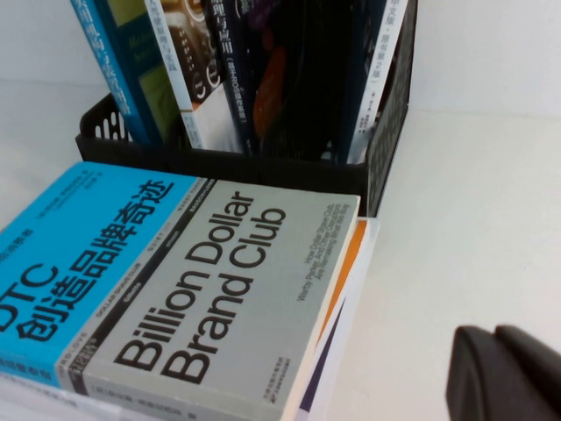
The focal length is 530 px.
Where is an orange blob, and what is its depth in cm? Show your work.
Position in the image: (269, 87)
Opposite edges: (261, 138), (280, 47)
Span in pixels = sqrt((280 - 261)^2 + (138 - 47)^2) = 93 px
Physical span: about 9.2 cm
Depth = focal length * physical span / span in pixels = 530 * 9.2 / 93 = 52.4 cm
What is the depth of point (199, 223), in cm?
36.4
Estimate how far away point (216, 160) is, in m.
0.398
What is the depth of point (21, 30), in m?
0.707
